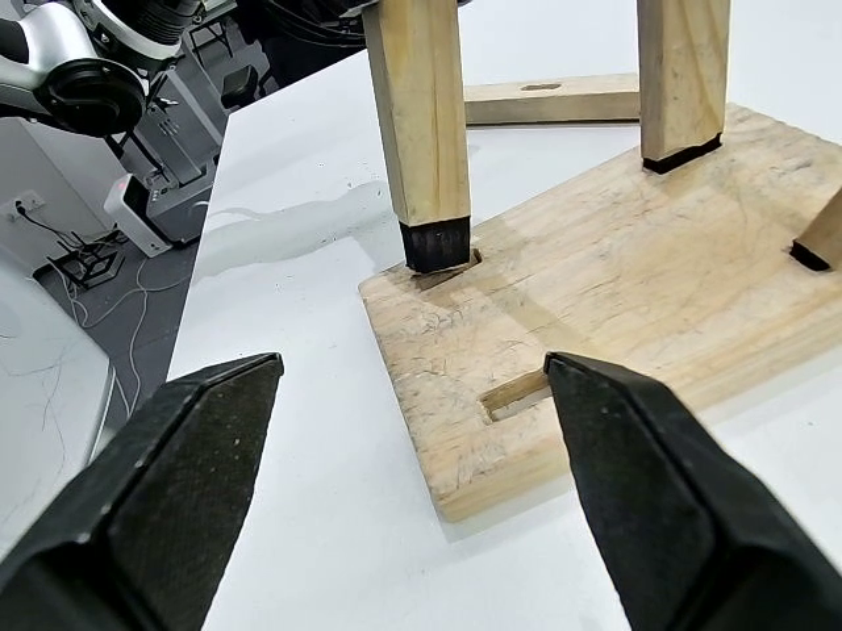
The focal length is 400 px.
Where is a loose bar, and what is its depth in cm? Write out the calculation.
Pixel: (551, 99)
Edge pixels: (551, 82), (553, 123)
Span in the image = √((553 - 551)² + (123 - 82)²) = 41 px
Physical span ≈ 3.3 cm
Depth = focal length · physical span / span in the image = 400 · 3.3 / 41 = 32.2 cm
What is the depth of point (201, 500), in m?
0.07
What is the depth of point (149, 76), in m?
0.29
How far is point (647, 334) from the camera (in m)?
0.16
